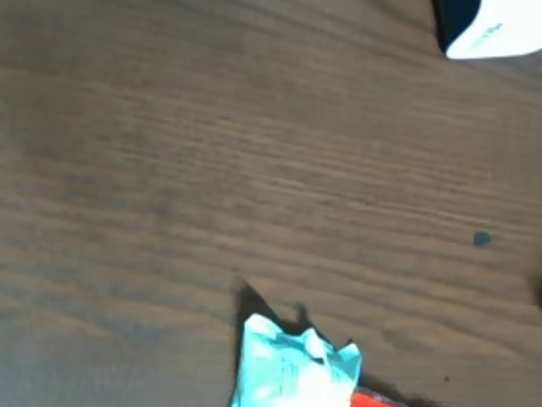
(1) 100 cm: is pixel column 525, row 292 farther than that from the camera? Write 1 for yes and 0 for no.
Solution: 0
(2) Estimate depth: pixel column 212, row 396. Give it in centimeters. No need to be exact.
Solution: 36
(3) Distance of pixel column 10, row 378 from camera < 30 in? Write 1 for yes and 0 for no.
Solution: 1
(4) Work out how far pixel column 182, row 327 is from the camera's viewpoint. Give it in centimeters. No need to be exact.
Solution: 36
